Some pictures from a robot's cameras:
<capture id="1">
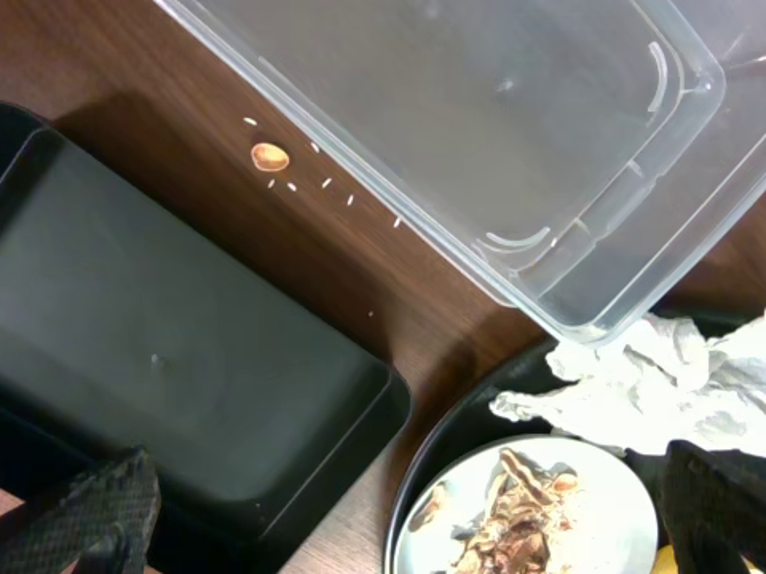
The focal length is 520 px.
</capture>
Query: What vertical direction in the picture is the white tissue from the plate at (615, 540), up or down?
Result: up
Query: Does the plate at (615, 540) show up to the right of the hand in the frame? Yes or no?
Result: Yes
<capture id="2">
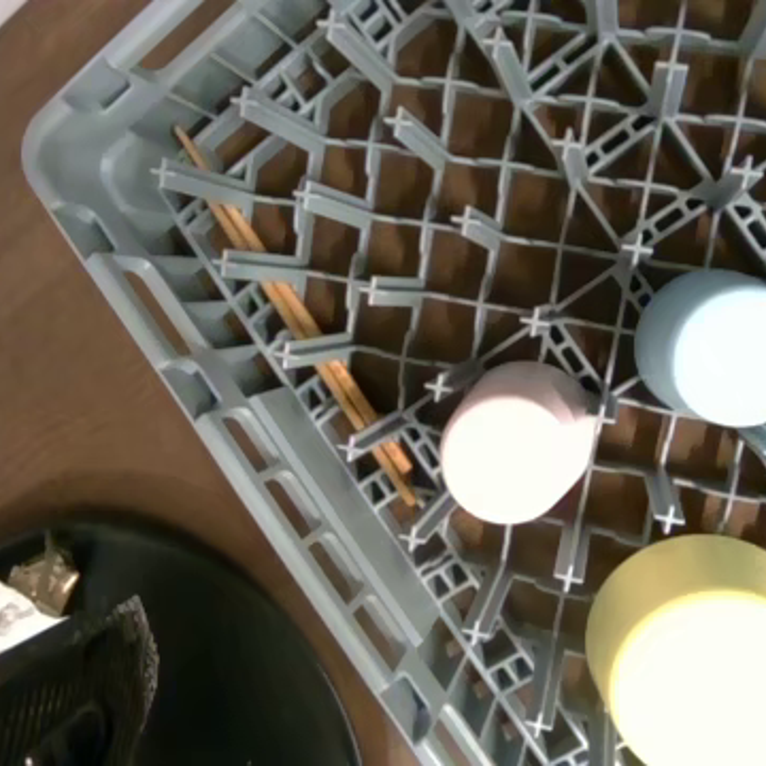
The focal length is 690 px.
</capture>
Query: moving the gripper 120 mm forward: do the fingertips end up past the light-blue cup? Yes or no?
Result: No
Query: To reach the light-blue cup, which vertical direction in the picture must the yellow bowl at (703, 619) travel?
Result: up
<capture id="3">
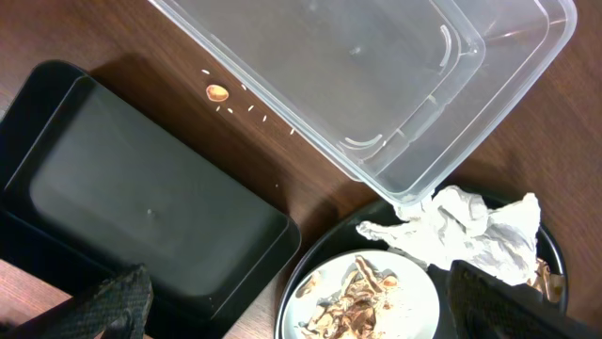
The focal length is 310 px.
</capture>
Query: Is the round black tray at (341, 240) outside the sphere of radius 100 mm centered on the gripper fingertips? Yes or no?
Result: Yes
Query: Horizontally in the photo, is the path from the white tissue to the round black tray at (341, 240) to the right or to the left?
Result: left
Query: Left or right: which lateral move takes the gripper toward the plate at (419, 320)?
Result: right
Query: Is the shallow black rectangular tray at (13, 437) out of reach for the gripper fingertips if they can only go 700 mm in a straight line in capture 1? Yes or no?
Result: No
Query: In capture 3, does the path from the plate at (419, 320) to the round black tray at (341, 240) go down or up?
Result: up
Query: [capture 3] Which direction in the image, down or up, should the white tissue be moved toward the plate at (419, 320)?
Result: down
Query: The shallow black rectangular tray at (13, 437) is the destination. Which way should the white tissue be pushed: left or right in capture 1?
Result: left
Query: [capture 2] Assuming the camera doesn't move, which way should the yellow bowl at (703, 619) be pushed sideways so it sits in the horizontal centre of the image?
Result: left
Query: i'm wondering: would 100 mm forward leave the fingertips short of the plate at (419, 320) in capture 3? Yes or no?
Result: Yes
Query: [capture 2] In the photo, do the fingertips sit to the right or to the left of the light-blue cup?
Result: left
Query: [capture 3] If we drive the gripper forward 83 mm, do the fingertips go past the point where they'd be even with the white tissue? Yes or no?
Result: No
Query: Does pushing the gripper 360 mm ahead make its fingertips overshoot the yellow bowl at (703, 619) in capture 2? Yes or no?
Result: Yes
